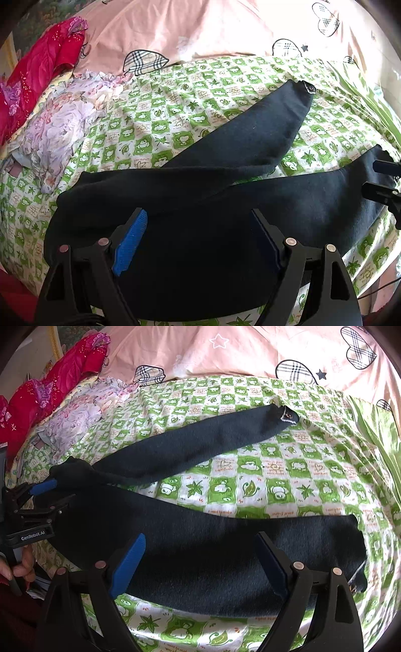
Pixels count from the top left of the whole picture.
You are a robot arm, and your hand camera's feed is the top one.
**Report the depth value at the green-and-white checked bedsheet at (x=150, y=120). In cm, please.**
32.0cm

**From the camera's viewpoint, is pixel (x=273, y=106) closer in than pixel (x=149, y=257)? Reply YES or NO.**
NO

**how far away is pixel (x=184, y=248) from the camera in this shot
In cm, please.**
14.8cm

